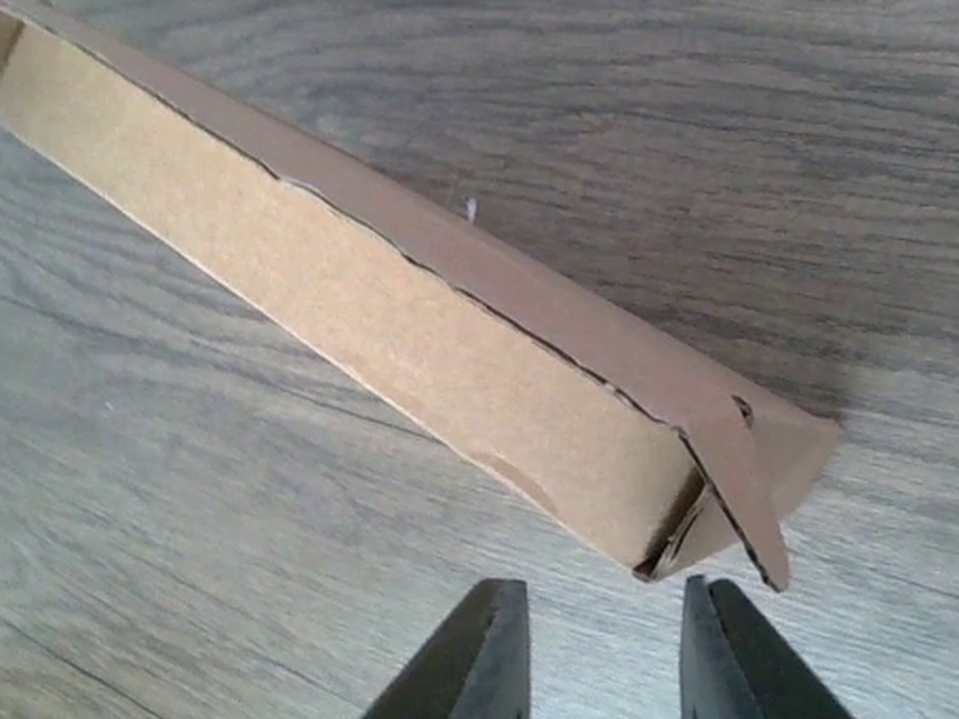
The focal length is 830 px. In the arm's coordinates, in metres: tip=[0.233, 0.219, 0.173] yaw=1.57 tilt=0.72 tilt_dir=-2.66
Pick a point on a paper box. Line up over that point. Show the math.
Paper box: pixel (226, 195)
Where the gripper would land: (805, 542)
Error right in the image ≈ -0.089 m
Error up in the image ≈ 0.072 m
Image right, in the arm's axes = (cos(yaw), sin(yaw)) = (cos(1.57), sin(1.57)) = (0.001, 1.000)
Image up, in the arm's axes = (-sin(yaw), cos(yaw)) = (-1.000, 0.001)
Move = error right × image right + error up × image up = -0.089 × (0.001, 1.000) + 0.072 × (-1.000, 0.001) = (-0.072, -0.089) m
Goal = tip + move = (0.233, 0.219) + (-0.072, -0.089) = (0.161, 0.130) m
Length of the move = √((-0.072)² + (-0.089)²) = 0.114 m
Lined up already (within 0.02 m)? 0.114 ≥ 0.02, so no
